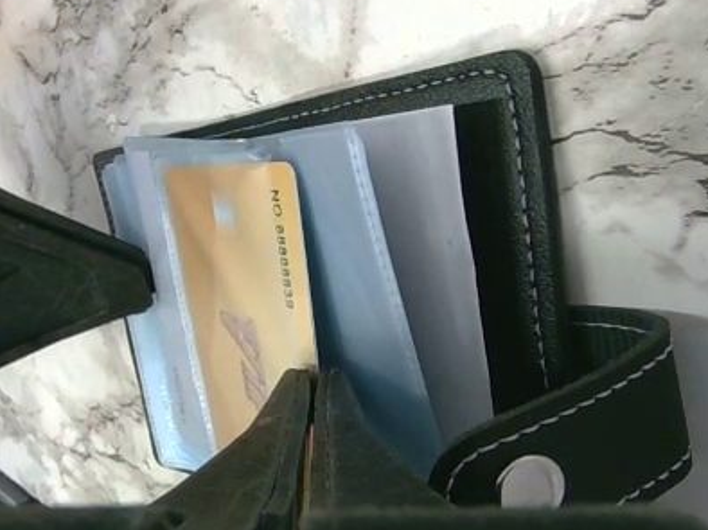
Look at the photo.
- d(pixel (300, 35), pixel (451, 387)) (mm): 74
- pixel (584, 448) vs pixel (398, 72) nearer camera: pixel (584, 448)
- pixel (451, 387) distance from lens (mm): 121
